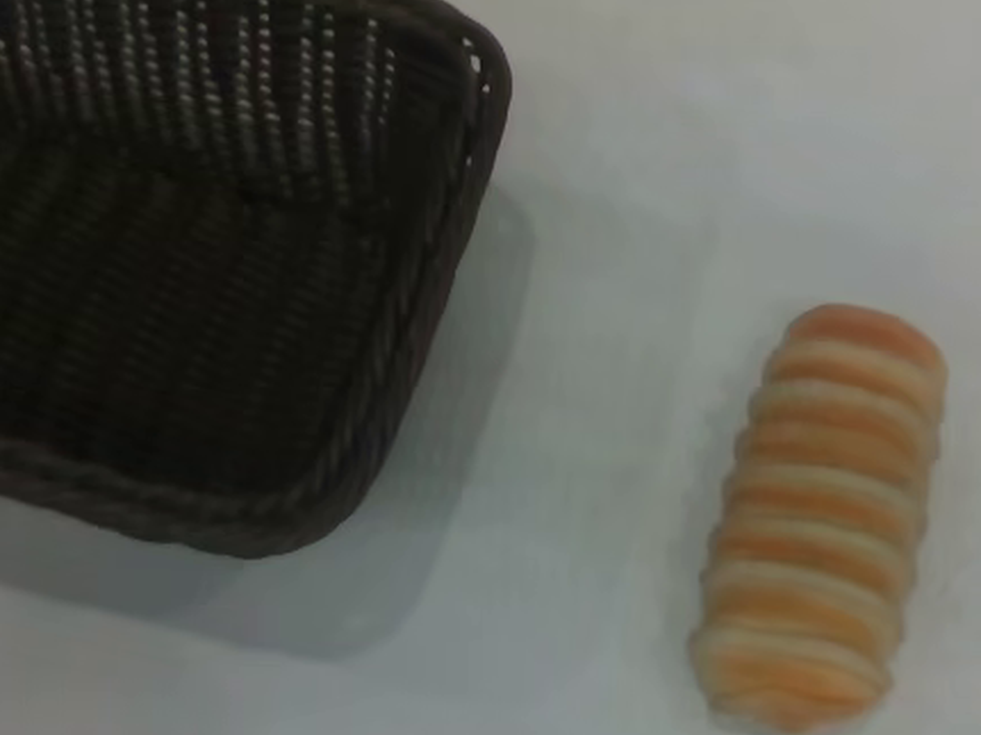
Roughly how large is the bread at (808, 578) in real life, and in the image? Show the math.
True span ≈ 14.5 cm
Endpoints: (775, 729), (868, 309)
Span in the image = √((868 − 775)² + (729 − 309)²) = 430 px
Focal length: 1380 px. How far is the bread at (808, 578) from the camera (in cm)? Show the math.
Distance = focal length × true span / span in the image = 1380 × 14.5 / 430 = 46.5 cm
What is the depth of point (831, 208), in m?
0.53
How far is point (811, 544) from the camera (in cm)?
42.2
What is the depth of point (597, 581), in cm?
46.4
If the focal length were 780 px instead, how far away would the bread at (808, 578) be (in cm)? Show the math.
Distance = focal length × true span / span in the image = 780 × 14.5 / 430 = 26.3 cm
